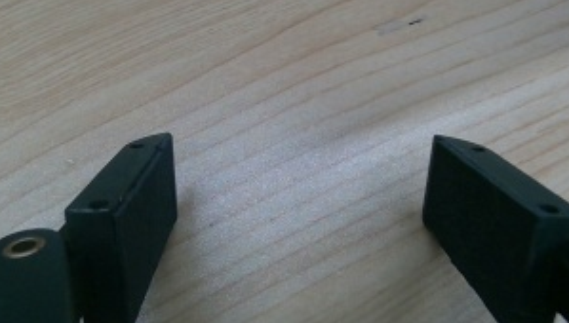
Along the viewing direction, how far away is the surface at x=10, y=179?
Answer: 108 mm
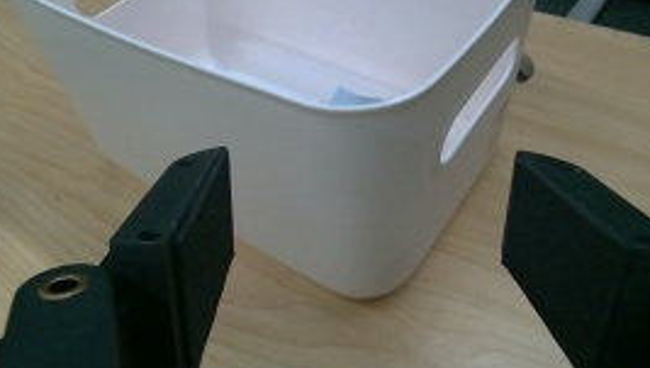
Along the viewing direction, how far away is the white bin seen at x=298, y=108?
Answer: 178 mm
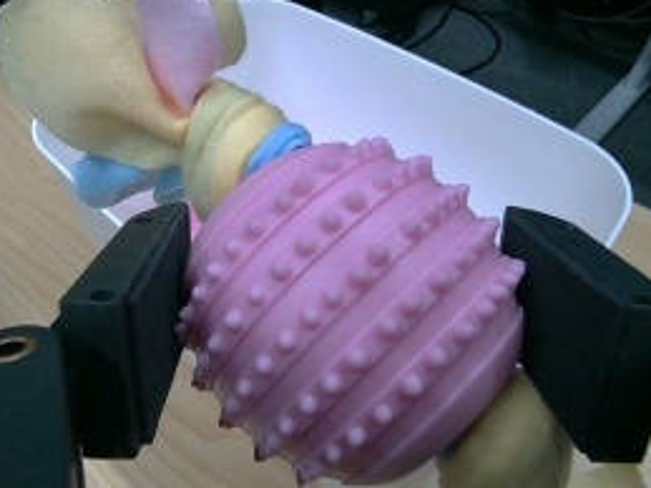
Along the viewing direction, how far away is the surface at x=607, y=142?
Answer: 1463 mm
